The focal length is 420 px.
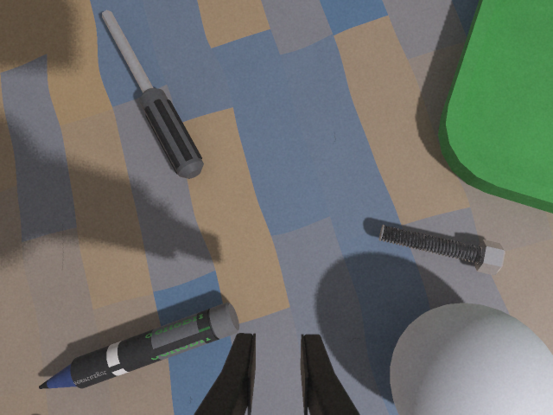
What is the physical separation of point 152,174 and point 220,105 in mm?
51

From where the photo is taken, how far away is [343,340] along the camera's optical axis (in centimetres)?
19.0

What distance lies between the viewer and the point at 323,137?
0.680ft

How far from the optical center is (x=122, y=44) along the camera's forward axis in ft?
0.72

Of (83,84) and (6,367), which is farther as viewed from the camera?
(83,84)

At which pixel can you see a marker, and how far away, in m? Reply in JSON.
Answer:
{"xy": [148, 347], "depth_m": 0.187}

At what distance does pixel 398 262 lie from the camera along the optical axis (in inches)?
7.58

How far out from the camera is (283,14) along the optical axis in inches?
8.74

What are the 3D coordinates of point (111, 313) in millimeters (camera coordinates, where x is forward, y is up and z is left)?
(207, -53, 82)

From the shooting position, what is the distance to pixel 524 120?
192 mm

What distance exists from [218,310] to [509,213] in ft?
0.46

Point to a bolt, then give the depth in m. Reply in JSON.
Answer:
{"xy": [478, 255], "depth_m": 0.179}

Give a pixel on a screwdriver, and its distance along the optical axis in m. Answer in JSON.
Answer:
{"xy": [159, 111], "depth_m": 0.206}

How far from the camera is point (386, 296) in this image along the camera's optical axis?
191 millimetres

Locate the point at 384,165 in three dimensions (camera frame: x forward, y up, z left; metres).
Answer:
(0.201, 0.020, -0.052)

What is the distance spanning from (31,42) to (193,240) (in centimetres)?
15.4

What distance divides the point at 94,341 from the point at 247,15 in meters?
0.19

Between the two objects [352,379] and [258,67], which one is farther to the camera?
[258,67]

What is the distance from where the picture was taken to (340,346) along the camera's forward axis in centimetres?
19.0

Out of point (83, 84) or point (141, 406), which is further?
point (83, 84)
